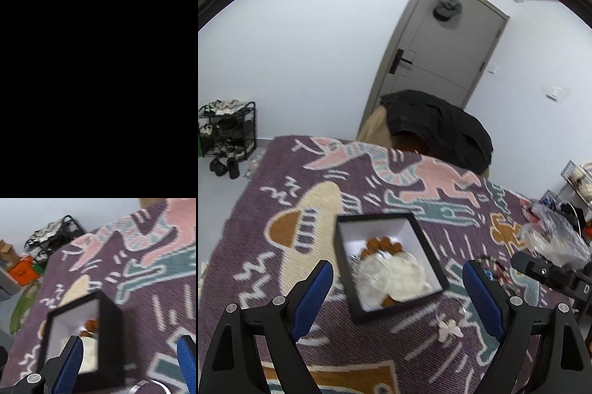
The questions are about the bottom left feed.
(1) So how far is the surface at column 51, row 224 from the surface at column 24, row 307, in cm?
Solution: Around 109 cm.
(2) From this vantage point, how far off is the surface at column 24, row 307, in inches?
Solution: Around 92 in.
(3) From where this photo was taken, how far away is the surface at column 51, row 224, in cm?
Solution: About 179 cm from the camera.
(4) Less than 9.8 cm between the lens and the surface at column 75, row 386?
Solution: no
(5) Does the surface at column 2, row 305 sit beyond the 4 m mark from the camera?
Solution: no
